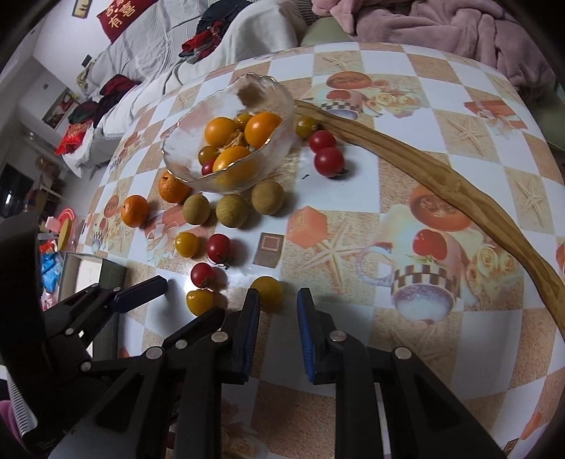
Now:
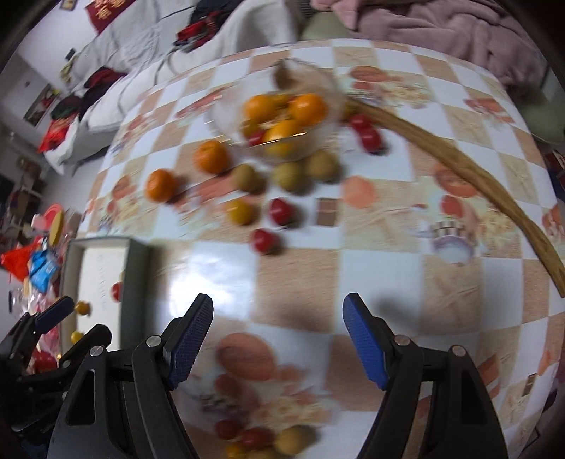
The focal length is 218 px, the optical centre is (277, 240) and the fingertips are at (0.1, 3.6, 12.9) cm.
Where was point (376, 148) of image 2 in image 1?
[335, 172]
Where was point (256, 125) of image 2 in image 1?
[214, 151]
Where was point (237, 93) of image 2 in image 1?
[199, 117]
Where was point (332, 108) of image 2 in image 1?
[287, 126]
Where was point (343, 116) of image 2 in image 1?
[304, 134]
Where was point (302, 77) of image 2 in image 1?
[265, 93]
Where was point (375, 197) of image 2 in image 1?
[327, 233]
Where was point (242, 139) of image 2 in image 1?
[200, 167]
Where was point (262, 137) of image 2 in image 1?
[211, 166]
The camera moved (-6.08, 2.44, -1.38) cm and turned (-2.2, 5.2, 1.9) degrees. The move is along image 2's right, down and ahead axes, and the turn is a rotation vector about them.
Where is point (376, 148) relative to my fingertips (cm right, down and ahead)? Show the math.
In image 1: (335, 172)
Lens distortion: too large to triangulate
Estimated depth ≈ 16.4 cm
Right of the camera ≈ 8.6 cm
Down from the camera ≈ -8.1 cm
From the fingertips = (right, down, depth) - fingertips = (8.6, -8.1, 16.4) - (0.1, 3.6, 12.9) = (8.5, -11.7, 3.5) cm
Between the fingers? no
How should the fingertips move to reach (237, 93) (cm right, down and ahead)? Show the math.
In image 1: (199, 117)
Lens distortion: too large to triangulate
Estimated depth ≈ 19.3 cm
Right of the camera ≈ -4.3 cm
Down from the camera ≈ -15.9 cm
From the fingertips = (right, down, depth) - fingertips = (-4.3, -15.9, 19.3) - (0.1, 3.6, 12.9) = (-4.4, -19.5, 6.4) cm
Between the fingers? no
